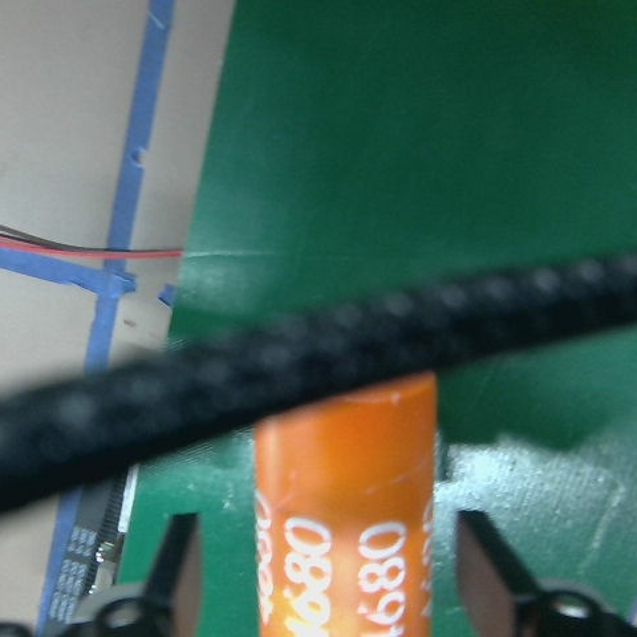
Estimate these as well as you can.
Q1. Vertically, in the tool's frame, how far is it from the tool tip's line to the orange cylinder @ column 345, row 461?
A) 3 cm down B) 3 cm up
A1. B)

